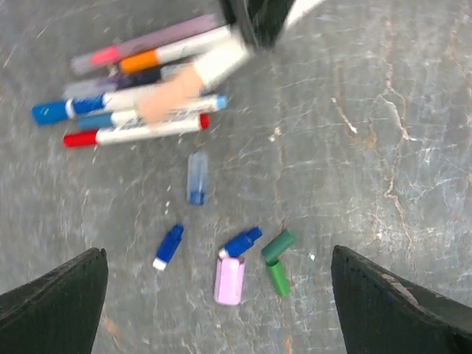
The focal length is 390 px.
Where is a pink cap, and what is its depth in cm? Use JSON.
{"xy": [231, 266], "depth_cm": 32.0}
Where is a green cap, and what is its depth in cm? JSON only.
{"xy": [278, 277], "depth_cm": 32.5}
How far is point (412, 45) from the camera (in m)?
0.286
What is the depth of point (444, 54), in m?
0.286
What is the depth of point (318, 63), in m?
0.295
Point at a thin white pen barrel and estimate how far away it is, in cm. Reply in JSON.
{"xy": [124, 134], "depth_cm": 31.1}
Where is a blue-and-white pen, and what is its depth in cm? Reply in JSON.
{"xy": [55, 112], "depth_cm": 30.9}
